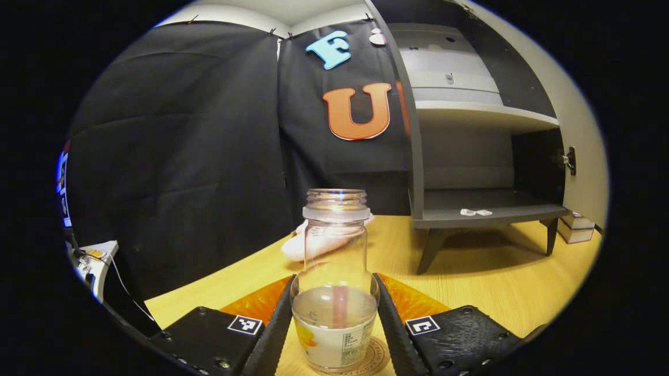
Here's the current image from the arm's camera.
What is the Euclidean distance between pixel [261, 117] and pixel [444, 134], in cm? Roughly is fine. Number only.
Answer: 74
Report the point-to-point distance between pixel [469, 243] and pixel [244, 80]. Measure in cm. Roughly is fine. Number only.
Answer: 111
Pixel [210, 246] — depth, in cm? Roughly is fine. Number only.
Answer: 62
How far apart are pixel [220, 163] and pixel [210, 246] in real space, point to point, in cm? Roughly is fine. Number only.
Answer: 40
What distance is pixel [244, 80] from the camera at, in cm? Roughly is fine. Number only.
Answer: 67
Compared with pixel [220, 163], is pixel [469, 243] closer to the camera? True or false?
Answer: True.
